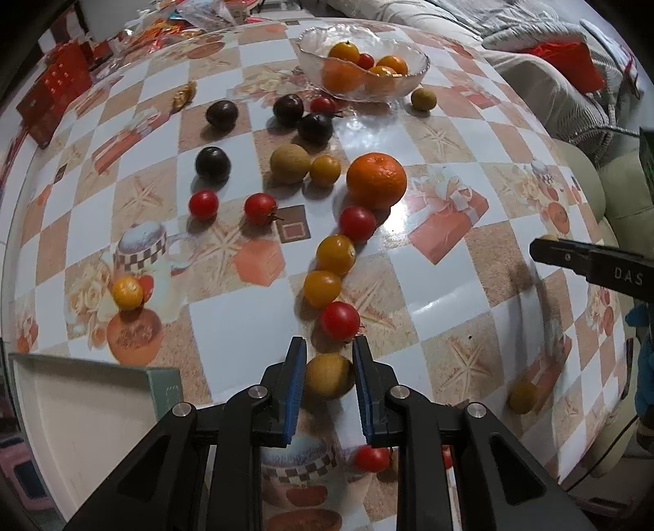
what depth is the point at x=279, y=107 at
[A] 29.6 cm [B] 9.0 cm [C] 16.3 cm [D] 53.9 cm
[C] 16.3 cm
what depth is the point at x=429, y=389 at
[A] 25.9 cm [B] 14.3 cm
[B] 14.3 cm
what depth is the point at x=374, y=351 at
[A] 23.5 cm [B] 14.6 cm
[B] 14.6 cm
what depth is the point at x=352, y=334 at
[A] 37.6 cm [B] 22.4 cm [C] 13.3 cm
[C] 13.3 cm
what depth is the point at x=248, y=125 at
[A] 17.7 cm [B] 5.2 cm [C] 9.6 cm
[A] 17.7 cm
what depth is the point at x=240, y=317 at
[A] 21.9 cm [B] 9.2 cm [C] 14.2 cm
[C] 14.2 cm
